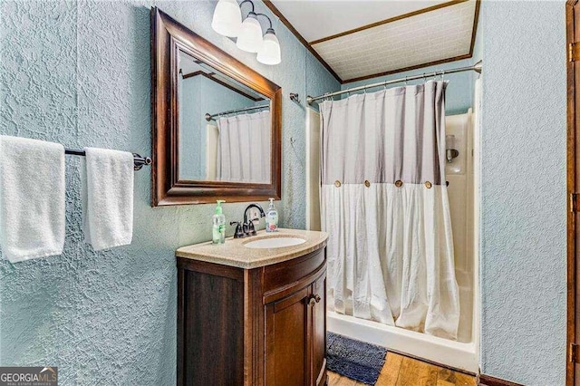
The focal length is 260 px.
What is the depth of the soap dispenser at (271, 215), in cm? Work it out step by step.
Edges: (272, 197), (271, 231)
True size ~ 22.0 cm
Size in pixels = sqrt((272 - 271)**2 + (231 - 197)**2) = 34 px
Depth = focal length * true size / size in pixels = 260 * 22.0 / 34 = 168.2 cm
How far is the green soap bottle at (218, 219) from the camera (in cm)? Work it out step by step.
Edges: (219, 200), (218, 243)
True size ~ 21.7 cm
Size in pixels = sqrt((219 - 218)**2 + (243 - 200)**2) = 43 px
Depth = focal length * true size / size in pixels = 260 * 21.7 / 43 = 131.2 cm
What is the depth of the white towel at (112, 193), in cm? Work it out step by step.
Edges: (107, 148), (110, 248)
True size ~ 31.2 cm
Size in pixels = sqrt((110 - 107)**2 + (248 - 148)**2) = 100 px
Depth = focal length * true size / size in pixels = 260 * 31.2 / 100 = 81.1 cm
